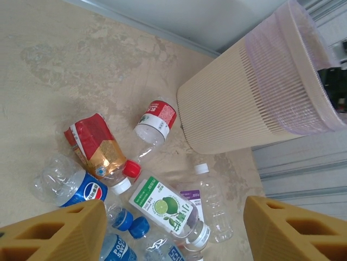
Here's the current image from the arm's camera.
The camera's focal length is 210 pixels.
**Question:** Shift needed to aim at the lime-labelled bottle at 165,208, excluding any forward motion (cm)?
**Answer:** 1.2 cm to the left, 20.0 cm down

**Question:** From this vantage point, how far off is the lime-labelled bottle at 165,208 (cm)?
**Answer:** 35.0 cm

